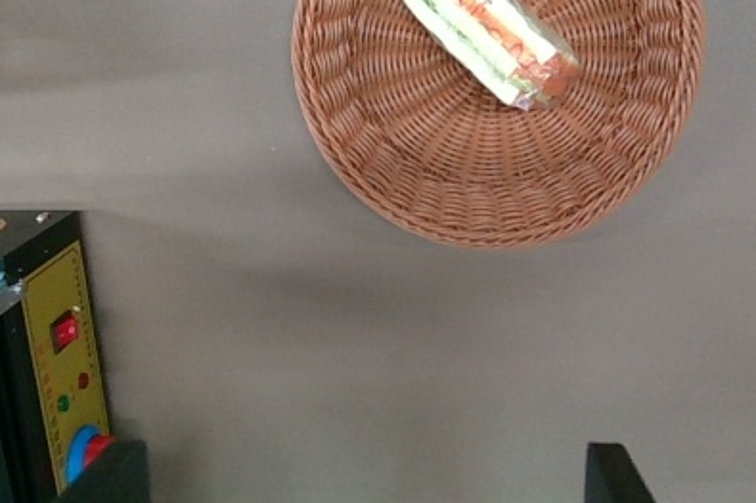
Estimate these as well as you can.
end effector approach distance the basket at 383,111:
17.4 in.
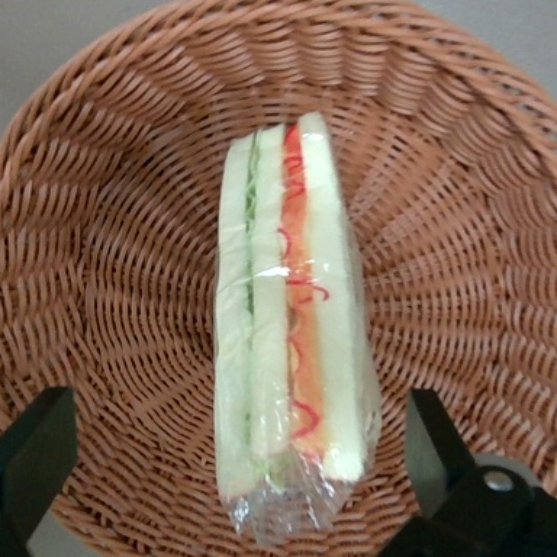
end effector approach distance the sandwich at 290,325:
1.3 in.
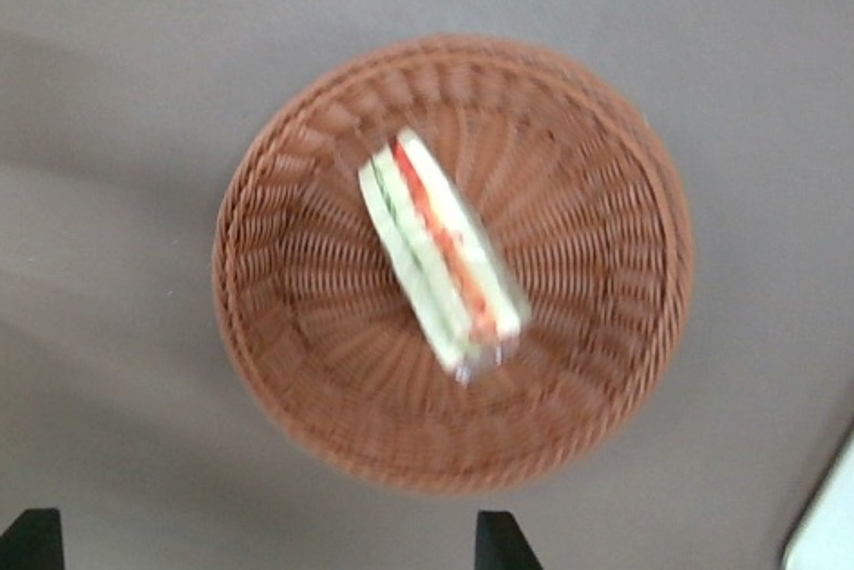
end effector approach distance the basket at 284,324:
12.9 in.
